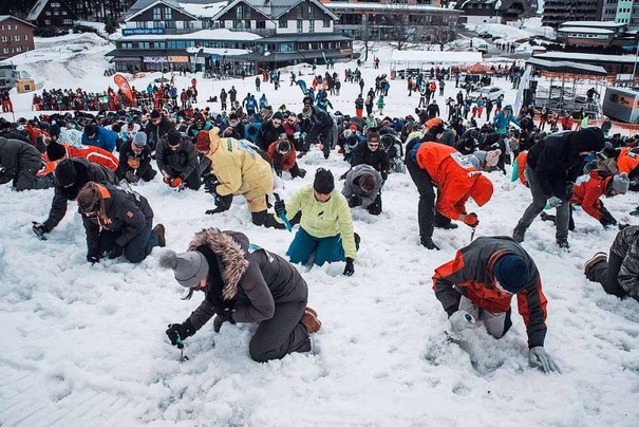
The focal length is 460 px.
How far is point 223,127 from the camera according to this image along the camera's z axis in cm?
1166

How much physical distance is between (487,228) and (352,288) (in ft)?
8.61

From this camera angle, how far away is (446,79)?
33.5 m

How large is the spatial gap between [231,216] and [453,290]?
334 cm

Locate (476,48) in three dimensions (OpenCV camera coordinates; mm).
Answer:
(17961, -18870, 52088)

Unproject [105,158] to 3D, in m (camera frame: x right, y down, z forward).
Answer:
(-2.89, -0.75, 6.12)

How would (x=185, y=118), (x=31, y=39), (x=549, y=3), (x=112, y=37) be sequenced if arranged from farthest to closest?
(x=549, y=3), (x=31, y=39), (x=112, y=37), (x=185, y=118)

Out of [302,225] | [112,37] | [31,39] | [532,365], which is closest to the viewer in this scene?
[532,365]

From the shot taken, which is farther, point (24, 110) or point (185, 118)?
point (24, 110)

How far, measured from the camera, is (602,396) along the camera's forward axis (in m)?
3.09

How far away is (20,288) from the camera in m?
4.10

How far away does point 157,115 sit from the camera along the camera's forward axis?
812cm

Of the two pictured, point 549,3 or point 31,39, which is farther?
point 549,3

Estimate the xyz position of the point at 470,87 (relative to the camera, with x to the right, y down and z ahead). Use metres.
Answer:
(8.79, -7.35, 26.56)

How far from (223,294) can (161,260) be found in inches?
17.9

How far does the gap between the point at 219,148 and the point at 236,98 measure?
20.0 metres

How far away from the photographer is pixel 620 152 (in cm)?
808

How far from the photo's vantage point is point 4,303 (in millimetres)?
3895

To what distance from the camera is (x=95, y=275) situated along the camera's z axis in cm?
433

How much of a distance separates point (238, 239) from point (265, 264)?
26 centimetres

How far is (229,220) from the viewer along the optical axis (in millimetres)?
5935

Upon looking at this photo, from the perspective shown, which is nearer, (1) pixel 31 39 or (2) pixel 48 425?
(2) pixel 48 425

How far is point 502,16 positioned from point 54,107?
74.9m
